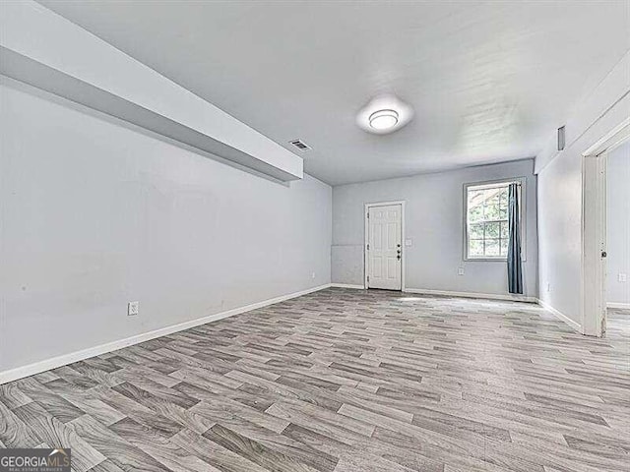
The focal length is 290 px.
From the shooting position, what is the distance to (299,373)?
232 cm

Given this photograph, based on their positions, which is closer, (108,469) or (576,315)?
(108,469)

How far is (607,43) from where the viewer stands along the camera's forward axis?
229 cm

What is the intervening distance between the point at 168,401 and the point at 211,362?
2.14ft

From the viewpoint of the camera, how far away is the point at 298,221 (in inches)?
239

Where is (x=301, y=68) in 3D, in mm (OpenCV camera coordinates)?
(-120, -1516, 2643)

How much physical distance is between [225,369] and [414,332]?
6.99ft

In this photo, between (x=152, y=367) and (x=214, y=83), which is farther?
(x=214, y=83)

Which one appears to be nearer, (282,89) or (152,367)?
(152,367)

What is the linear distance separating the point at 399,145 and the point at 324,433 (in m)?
4.08

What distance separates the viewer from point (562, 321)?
3891 millimetres

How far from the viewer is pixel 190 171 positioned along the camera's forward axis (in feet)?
12.0

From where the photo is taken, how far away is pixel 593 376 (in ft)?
7.45

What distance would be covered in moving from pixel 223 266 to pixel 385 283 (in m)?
4.01

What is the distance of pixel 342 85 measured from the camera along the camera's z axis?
289 centimetres

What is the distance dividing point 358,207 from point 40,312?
5984 mm

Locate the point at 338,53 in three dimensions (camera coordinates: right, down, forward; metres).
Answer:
(0.19, -1.51, 2.42)

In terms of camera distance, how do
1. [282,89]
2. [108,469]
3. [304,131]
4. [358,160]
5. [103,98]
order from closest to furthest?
[108,469] → [103,98] → [282,89] → [304,131] → [358,160]

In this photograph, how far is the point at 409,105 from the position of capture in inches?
130

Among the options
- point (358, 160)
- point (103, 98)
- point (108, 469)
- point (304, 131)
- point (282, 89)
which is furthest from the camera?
point (358, 160)

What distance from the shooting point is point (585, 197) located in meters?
3.35

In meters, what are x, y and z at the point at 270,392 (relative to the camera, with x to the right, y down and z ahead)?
(-0.31, 1.08, 2.01)

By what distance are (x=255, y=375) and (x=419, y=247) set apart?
16.6 ft
